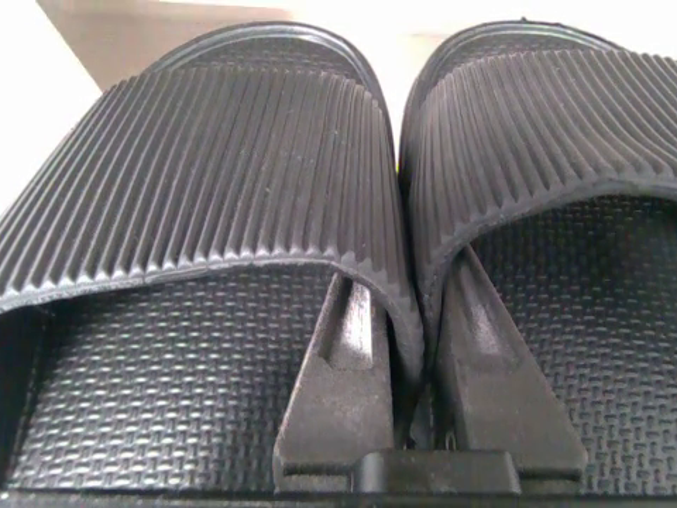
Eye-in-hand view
- Find the distance between point <584, 267> and the camera. (Unit: inches) Digits only.
= 5.6
- i need the depth for point <550, 285>
(Unit: inches) Digits only.
= 5.5
- Say the depth of point <535, 294>. (Unit: inches) Digits only.
= 5.4
- Give me the depth of point <567, 321>. (Unit: inches) Digits only.
= 5.1
- If you measured straight from point <584, 267> to point <535, 294> with a ruler, what would you get (inches)? Digits only.
= 0.8
